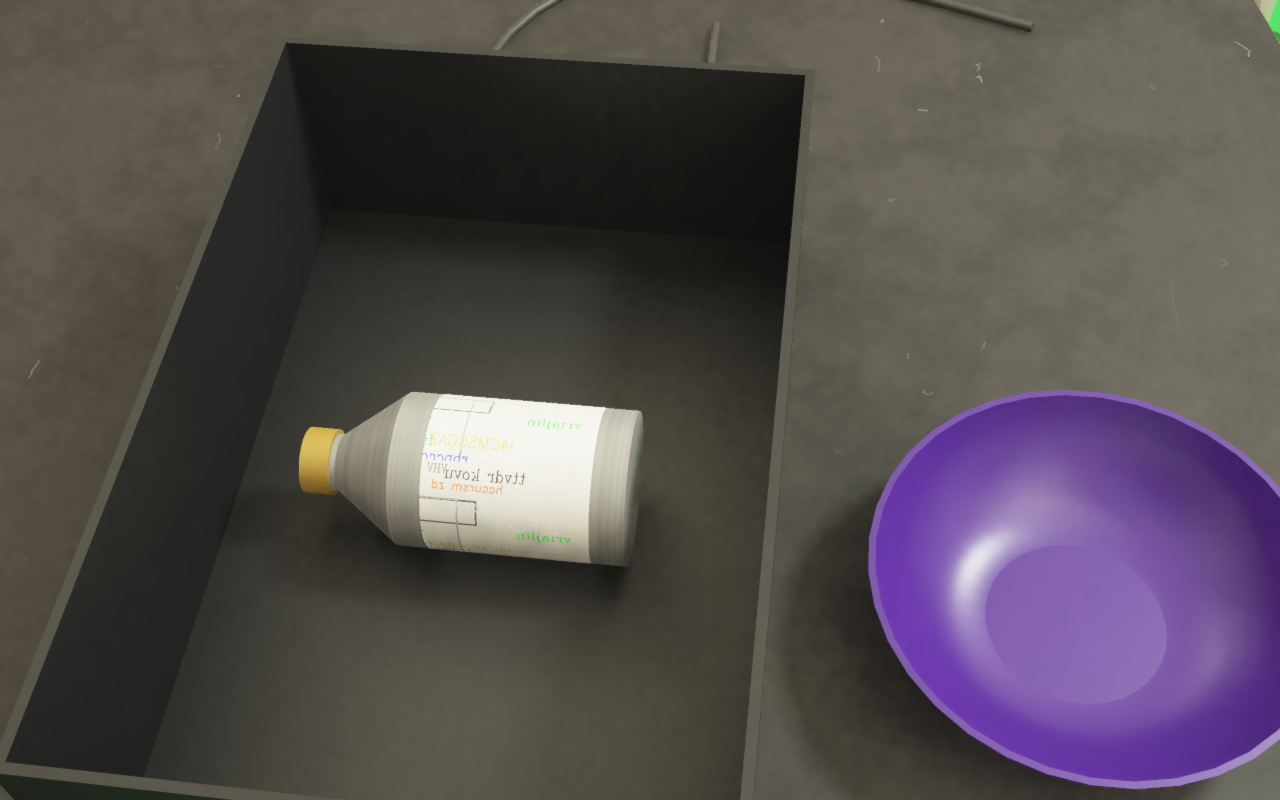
Who is nearer to the camera, the spot at pixel [566, 396] or the bottle near [489, 476]?
Answer: bottle near [489, 476]
The spot at pixel [557, 671] is how far from the camera in centimeters?
Answer: 66.8
Which sits closer to the camera, the spot at pixel [1170, 425] or the spot at pixel [50, 638], in this frame?
Answer: spot at pixel [50, 638]
Say which is more distant from the camera: the spot at pixel [379, 95] or the spot at pixel [1152, 739].
Answer: spot at pixel [379, 95]
what is distance of the bowl near [1087, 587] to the camera
Give it in centimeters.
Answer: 68.4
distance from camera to the spot at pixel [1058, 587] in centimeters?
Answer: 68.5
